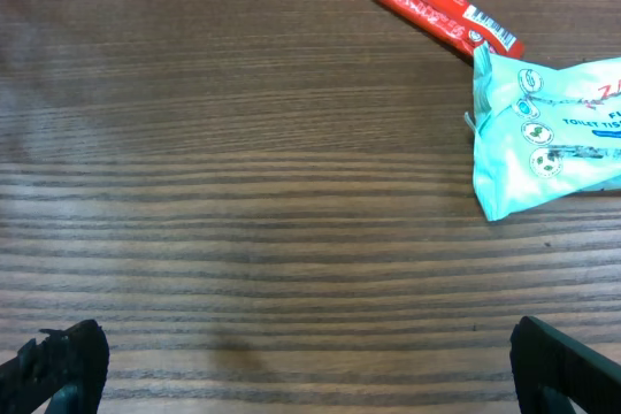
Input: How much do I need to move up or down, in my own frame, to center the gripper on the teal wipes packet at pixel <579, 128>?
a. 30 millimeters down b. 30 millimeters up
Output: b
Input: lateral offset of the teal wipes packet at pixel <579, 128> from the gripper fingers?
a. 122 millimeters to the right b. 122 millimeters to the left
Output: a
Input: Looking at this photo, what's the depth of the teal wipes packet at pixel <579, 128>?
a. 83 millimeters b. 173 millimeters
Output: b
